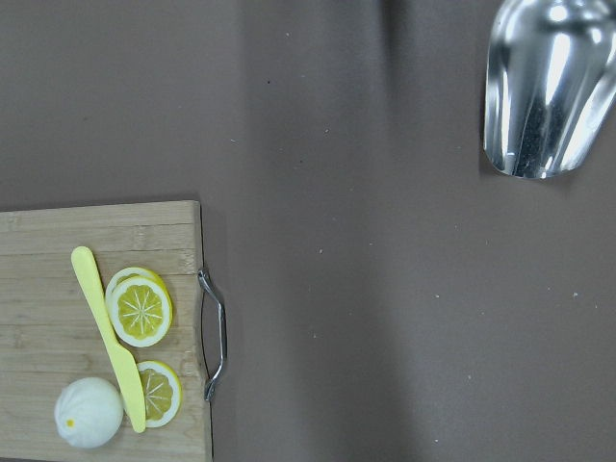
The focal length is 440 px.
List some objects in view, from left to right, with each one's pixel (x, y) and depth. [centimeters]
wooden cutting board: [49, 338], 41.8 cm
yellow plastic knife: [85, 268], 40.1 cm
white round object: [89, 412], 37.6 cm
lemon slice: [130, 271], 39.2 cm
lemon slice: [139, 307], 38.2 cm
lemon slice: [162, 387], 39.1 cm
shiny metal scoop: [551, 83], 32.1 cm

